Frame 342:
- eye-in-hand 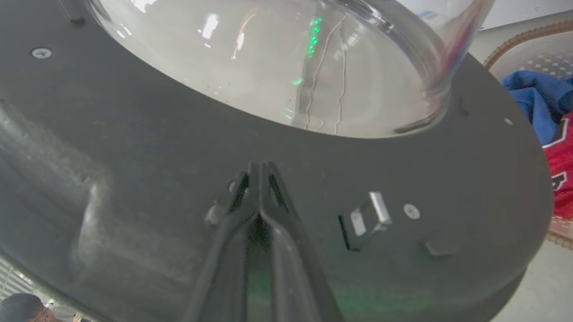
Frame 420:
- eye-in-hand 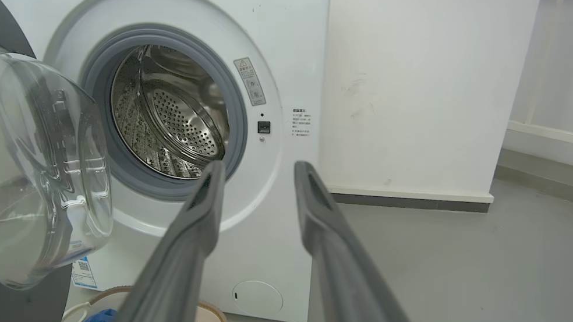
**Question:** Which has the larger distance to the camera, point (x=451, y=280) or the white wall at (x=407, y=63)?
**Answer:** The white wall at (x=407, y=63) is deeper.

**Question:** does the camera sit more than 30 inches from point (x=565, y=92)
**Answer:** yes

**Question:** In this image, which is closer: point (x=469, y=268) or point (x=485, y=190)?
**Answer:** Point (x=469, y=268), by the look of it.

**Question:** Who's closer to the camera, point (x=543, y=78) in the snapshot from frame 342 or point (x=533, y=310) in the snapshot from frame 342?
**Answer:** Point (x=543, y=78) in the snapshot from frame 342 is nearer.

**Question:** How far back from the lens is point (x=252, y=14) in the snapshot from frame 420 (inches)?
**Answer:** 16.6 inches or so.

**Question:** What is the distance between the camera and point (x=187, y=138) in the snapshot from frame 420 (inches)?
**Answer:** Roughly 36.8 inches.

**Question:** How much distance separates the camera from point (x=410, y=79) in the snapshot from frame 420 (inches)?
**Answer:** Point (x=410, y=79) in the snapshot from frame 420 sits about 40.1 inches away.

